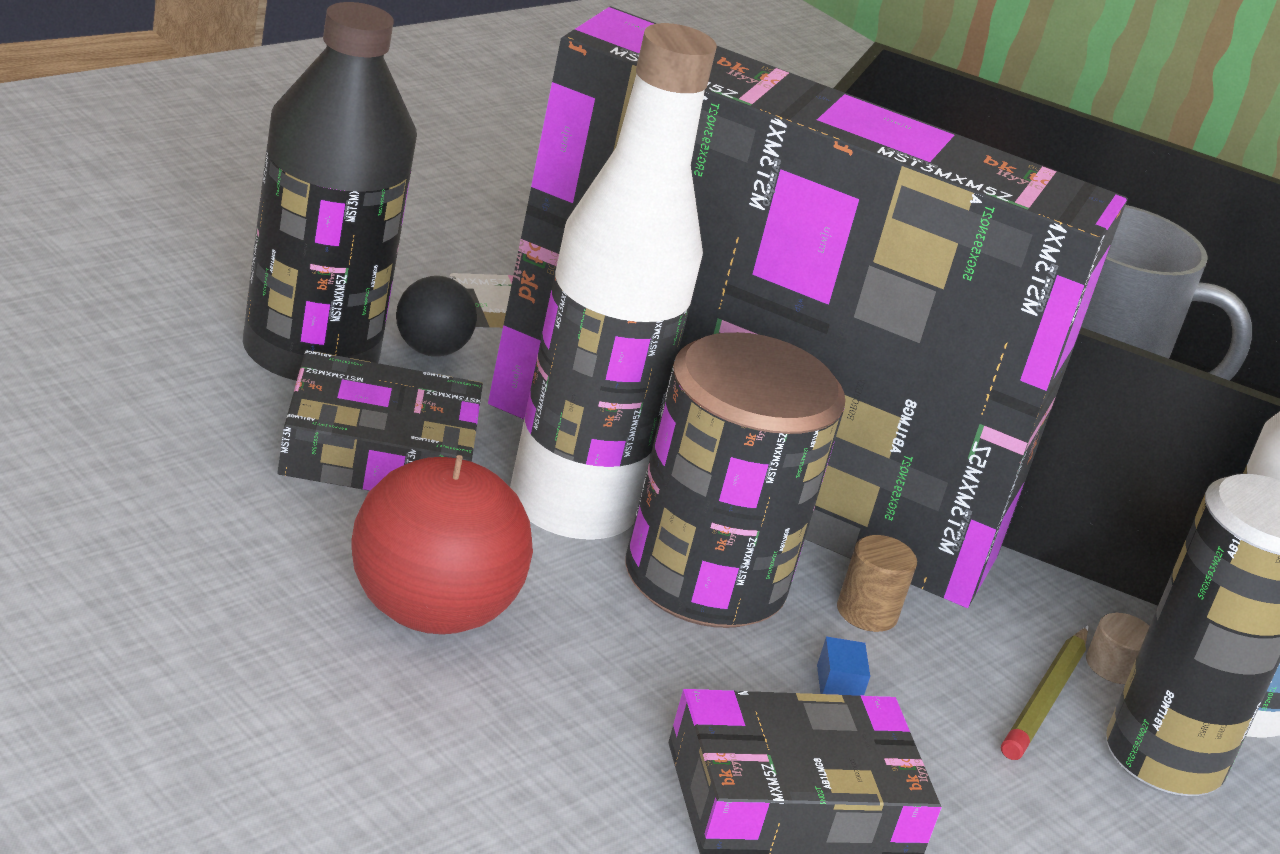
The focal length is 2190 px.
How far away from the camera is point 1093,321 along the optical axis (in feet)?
3.70

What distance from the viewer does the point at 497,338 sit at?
3.665 ft

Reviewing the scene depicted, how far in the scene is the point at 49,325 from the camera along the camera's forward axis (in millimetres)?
1042

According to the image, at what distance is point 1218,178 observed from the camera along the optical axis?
119.5cm

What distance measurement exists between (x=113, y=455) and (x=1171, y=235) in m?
0.56

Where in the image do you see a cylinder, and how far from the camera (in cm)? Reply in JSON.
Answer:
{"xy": [1116, 646], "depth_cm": 96.8}

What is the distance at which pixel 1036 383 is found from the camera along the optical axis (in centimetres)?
93.9

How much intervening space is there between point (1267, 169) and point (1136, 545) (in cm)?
49.2

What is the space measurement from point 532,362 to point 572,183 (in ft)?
0.32

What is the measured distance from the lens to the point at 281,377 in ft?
3.43

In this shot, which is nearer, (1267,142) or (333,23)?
(333,23)

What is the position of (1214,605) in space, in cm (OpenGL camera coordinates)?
(22.7, -7.1, -86.7)

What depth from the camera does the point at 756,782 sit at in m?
0.82

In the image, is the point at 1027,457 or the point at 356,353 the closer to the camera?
the point at 1027,457

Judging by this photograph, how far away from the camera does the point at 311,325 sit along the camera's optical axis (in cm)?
102.9

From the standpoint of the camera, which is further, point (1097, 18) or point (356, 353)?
point (1097, 18)

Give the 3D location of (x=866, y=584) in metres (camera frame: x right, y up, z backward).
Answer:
(0.099, -0.069, -0.959)

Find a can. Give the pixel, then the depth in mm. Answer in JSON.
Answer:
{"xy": [733, 478], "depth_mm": 905}

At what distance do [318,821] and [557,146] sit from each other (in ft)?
1.10
